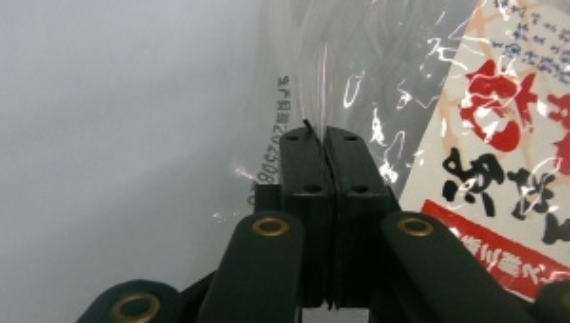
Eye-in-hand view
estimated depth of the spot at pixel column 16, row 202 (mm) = 110
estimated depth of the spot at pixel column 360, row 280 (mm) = 85
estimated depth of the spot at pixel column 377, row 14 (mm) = 147
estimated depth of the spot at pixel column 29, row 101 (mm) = 118
